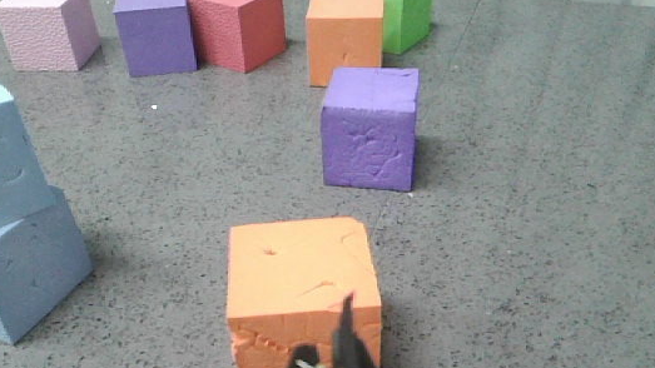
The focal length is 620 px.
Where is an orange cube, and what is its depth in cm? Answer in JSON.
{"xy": [293, 269], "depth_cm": 26.7}
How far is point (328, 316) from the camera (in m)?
0.250
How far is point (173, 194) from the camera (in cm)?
41.5
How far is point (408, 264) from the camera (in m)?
0.354
